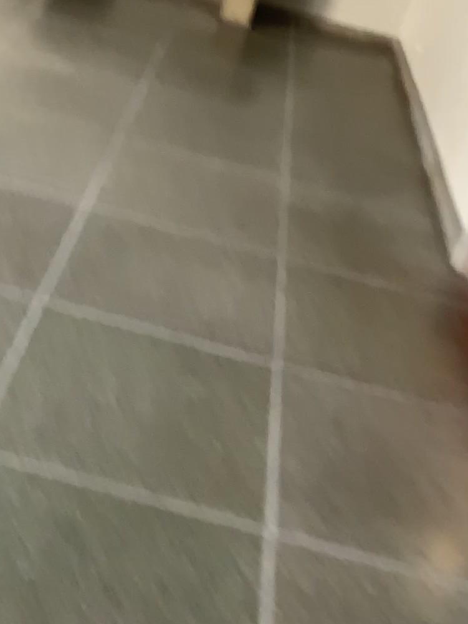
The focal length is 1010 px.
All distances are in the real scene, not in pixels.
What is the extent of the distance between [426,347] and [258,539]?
3.82 ft

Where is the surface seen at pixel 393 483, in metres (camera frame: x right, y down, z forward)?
(0.39, 0.42, 2.53)

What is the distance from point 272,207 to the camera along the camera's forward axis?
3793 millimetres

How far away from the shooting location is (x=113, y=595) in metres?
1.97

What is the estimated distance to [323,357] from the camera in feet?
9.69

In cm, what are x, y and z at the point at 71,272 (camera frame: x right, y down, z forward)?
(-48, -12, 296)

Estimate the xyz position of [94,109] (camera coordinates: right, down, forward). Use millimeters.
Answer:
(-587, -855, 4197)

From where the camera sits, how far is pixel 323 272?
3.43 m

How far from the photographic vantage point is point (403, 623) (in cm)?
213

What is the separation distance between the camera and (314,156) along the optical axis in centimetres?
438

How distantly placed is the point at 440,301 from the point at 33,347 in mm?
1517

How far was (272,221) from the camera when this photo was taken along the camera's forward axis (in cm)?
368

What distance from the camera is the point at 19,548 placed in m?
1.99

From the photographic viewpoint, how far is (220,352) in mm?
2818
